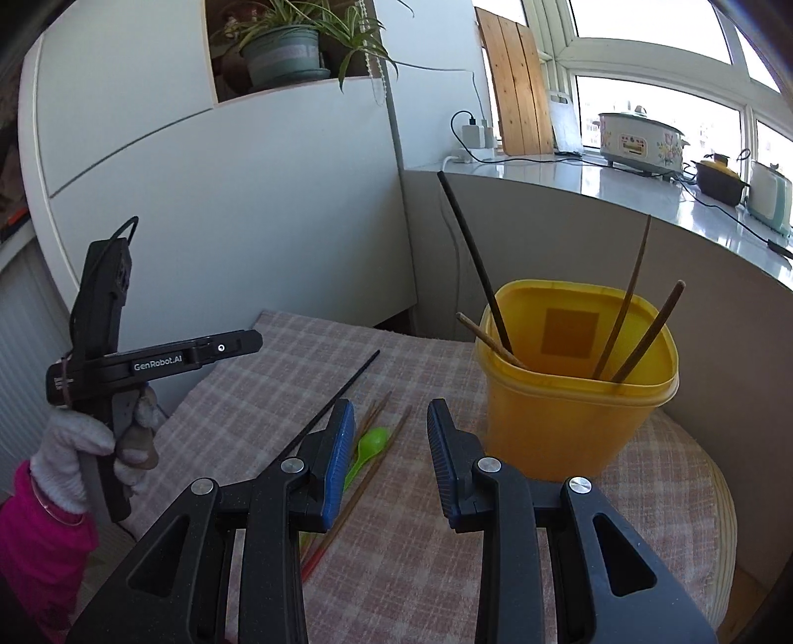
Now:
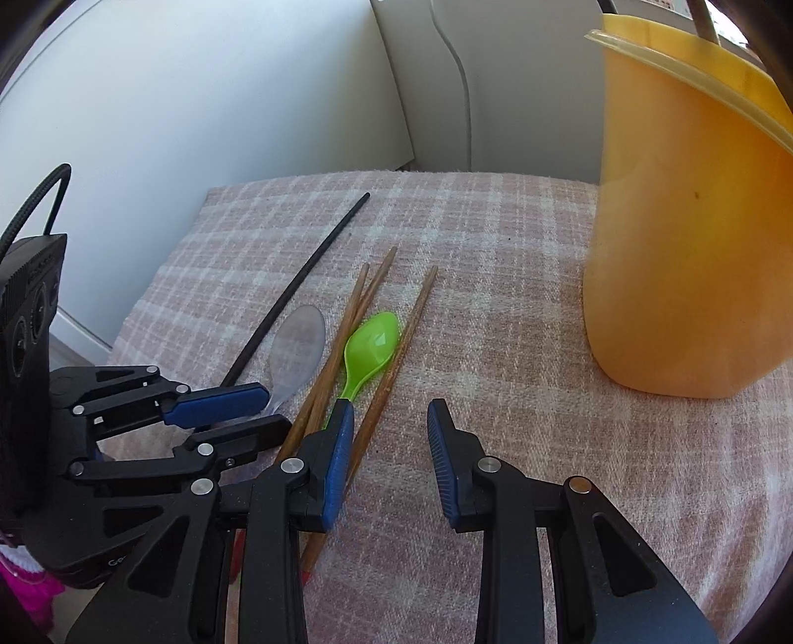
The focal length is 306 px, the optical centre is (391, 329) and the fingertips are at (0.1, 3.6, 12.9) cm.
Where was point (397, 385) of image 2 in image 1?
[383, 463]
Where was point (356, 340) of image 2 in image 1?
[364, 439]
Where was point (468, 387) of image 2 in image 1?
[418, 466]
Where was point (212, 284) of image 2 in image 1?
[272, 388]
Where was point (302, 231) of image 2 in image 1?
[335, 368]
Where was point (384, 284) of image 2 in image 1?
[382, 411]
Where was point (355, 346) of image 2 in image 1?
[364, 441]
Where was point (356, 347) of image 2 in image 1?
[364, 442]
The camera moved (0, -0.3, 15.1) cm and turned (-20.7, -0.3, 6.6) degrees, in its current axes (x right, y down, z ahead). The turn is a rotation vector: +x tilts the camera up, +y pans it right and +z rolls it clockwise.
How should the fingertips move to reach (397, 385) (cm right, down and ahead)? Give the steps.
Same point in image 1: (383, 463)
Lens distortion: too large to triangulate
Depth by eye ~ 14.2 cm
Right of the camera = (x - centre x) * depth / focal length = (397 - 391) * 14.2 / 306 = 0.3 cm
Down from the camera = (y - centre y) * depth / focal length = (385 - 329) * 14.2 / 306 = 2.6 cm
Offset = (right, down, depth) - fingertips = (0.3, 2.6, 14.2) - (0.1, 3.6, 12.9) = (0.2, -1.0, 1.3) cm
Between the fingers? maybe
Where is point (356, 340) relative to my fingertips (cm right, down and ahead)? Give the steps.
Same point in image 1: (364, 439)
Lens distortion: small
Without the rotation = (364, 439) rotated by (20.7, 0.3, -6.6) degrees = (373, 326)
Shift in x = 373 - 356 = 17 px
Pixels from centre = 373 - 391 = -18 px
Depth = (focal length * move right - pixels from centre * move ahead) / shift = (306 * 0 - (-18) * 15.1) / 17 = (0 - (-271.8)) / 17 = 271.8 / 17 = 16.0 cm
Right of the camera = (x - centre x) * depth / focal length = (356 - 391) * 16.0 / 306 = -1.8 cm
Down from the camera = (y - centre y) * depth / focal length = (340 - 329) * 16.0 / 306 = 0.6 cm
Offset = (right, down, depth) - fingertips = (-1.8, 0.6, 16.0) - (0.1, 3.6, 12.9) = (-1.9, -3.0, 3.1) cm
Between the fingers? no
